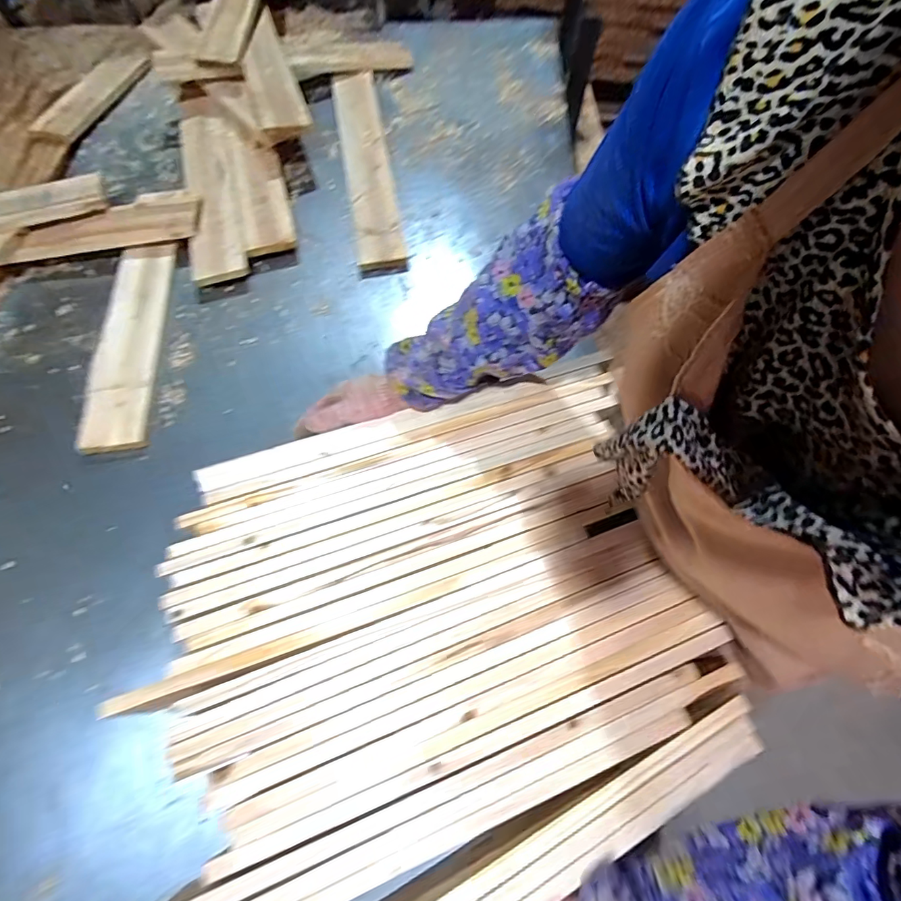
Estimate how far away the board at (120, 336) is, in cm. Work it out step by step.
Edges: (143, 247), (108, 453)
Real span: about 31.0 cm
Apparent span = sqrt((143 - 108)^2 + (453 - 247)^2) = 209 px
Focal length: about 460 px
Depth = focal length * real span / apparent span = 460 * 31.0 / 209 = 68.2 cm
